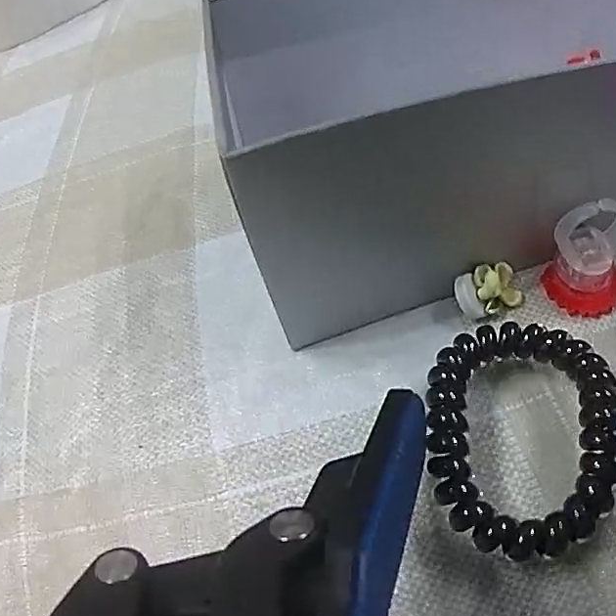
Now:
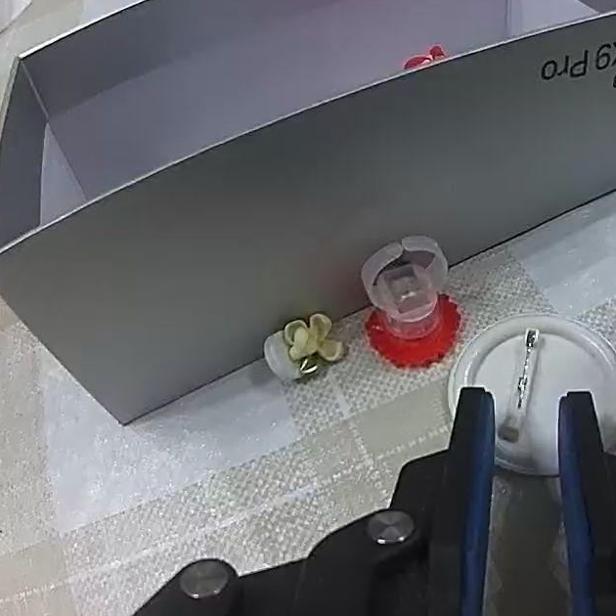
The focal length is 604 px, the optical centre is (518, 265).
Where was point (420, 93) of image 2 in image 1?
out of view
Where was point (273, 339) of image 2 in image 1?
[462, 279]
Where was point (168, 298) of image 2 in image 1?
[387, 224]
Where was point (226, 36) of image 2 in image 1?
[405, 13]
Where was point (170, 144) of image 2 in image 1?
[335, 106]
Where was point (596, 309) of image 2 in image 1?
out of view
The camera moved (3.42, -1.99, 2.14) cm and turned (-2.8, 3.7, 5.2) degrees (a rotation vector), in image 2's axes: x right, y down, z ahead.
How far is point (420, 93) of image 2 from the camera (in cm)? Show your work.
Match in image 1: out of view, so can't triangulate
Depth by eye ~ 11.8 cm
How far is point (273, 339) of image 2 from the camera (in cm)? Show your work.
Match in image 1: (462, 279)
Lens distortion: too large to triangulate
Depth by eye ~ 13.5 cm
